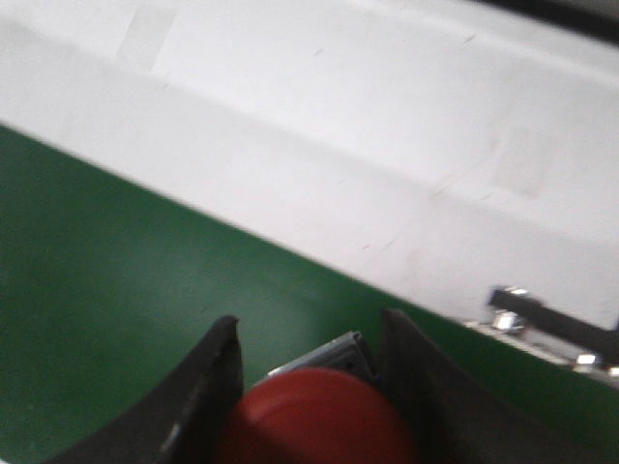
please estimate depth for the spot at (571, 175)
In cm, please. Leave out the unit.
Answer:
29.1
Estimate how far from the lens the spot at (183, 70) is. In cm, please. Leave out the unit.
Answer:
33.8
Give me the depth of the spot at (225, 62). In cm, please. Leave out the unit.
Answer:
33.5
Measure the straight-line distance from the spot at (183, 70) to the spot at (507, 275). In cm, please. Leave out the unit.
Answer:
25.5
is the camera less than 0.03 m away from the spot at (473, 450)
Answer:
No
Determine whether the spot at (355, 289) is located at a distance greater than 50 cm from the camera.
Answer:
No
